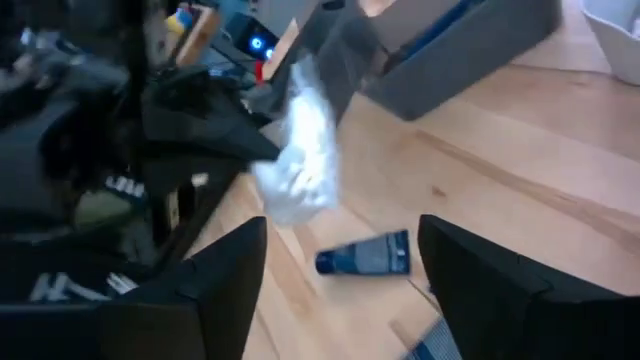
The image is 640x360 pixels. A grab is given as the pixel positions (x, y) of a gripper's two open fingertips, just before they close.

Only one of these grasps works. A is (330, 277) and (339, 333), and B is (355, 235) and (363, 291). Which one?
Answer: B

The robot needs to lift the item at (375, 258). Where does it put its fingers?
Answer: [[360, 235], [365, 288]]

